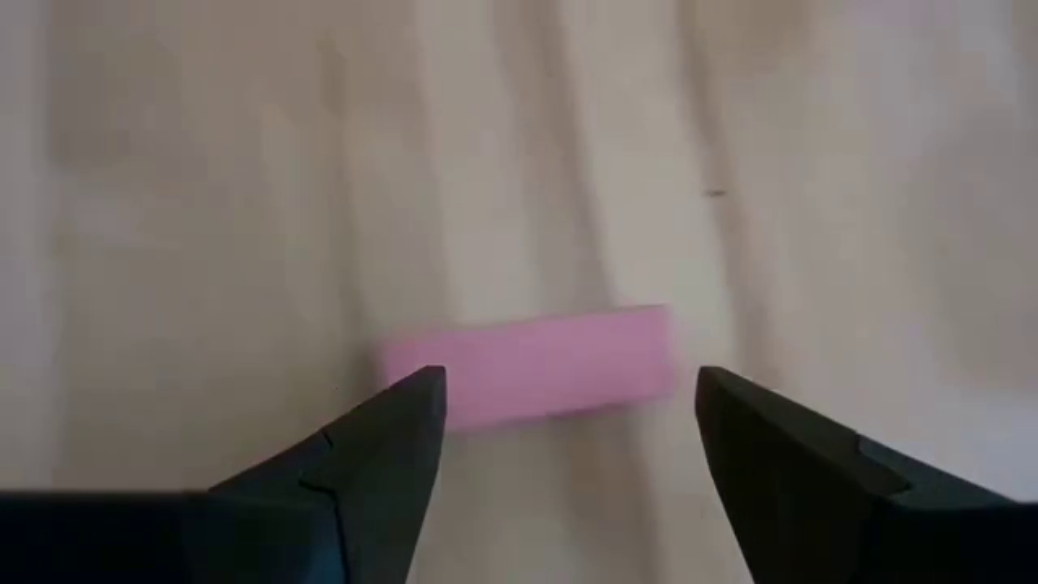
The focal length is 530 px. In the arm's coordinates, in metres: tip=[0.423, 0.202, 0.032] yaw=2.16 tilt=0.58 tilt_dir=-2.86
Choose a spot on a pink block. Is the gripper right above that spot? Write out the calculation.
Pink block: at (527, 372)
Where the gripper would land: (539, 387)
Error right in the picture: about -0.004 m
Error up in the picture: about 0.004 m
Picture right, in the arm's axes = (cos(yaw), sin(yaw)) = (cos(2.16), sin(2.16)) = (-0.556, 0.831)
Picture up, in the arm's axes = (-sin(yaw), cos(yaw)) = (-0.831, -0.556)
Move = error right * picture right + error up * picture up = -0.004 * (-0.556, 0.831) + 0.004 * (-0.831, -0.556) = (-0.001, -0.006) m
Target = tip + move = (0.423, 0.202) + (-0.001, -0.006) = (0.422, 0.196) m
Distance to move = sqrt((-0.001)^2 + (-0.006)^2) = 0.006 m
Lined up (within 0.02 m)? 0.006 < 0.02, so yes
